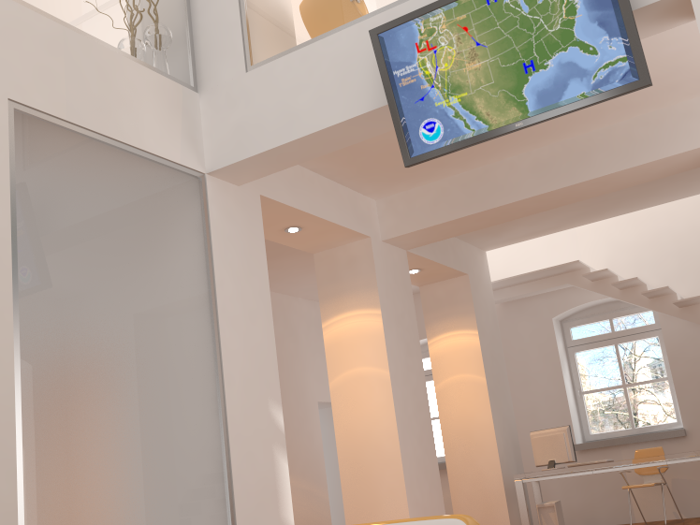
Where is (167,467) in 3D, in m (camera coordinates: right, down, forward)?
(-1.03, 1.16, 4.69)

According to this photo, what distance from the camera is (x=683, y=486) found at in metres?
9.63

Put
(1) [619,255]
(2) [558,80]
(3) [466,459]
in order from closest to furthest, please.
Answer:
(2) [558,80], (3) [466,459], (1) [619,255]

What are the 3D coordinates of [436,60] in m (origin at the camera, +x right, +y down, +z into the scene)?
(0.48, -1.12, 4.62)

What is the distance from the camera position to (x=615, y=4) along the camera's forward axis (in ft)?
13.6

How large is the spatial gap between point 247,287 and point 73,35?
195 cm

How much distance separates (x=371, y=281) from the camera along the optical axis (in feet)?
24.4

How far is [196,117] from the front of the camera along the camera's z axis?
5.71 meters

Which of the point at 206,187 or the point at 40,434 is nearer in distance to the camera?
the point at 40,434

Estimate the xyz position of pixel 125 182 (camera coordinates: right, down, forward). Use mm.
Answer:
(-1339, -480, 4977)

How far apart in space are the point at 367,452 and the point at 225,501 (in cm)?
235

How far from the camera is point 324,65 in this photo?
5267 mm

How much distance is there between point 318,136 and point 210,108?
3.01 feet

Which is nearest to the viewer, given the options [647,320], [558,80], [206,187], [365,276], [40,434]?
[40,434]

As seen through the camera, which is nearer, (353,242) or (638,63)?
(638,63)

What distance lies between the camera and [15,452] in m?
3.86

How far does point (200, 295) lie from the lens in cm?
531

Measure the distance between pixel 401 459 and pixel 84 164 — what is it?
12.3 feet

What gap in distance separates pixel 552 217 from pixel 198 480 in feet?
18.1

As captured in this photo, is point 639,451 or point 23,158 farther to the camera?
point 639,451

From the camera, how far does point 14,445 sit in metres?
3.86

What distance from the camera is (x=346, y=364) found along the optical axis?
744 centimetres

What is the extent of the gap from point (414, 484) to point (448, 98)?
3751 mm
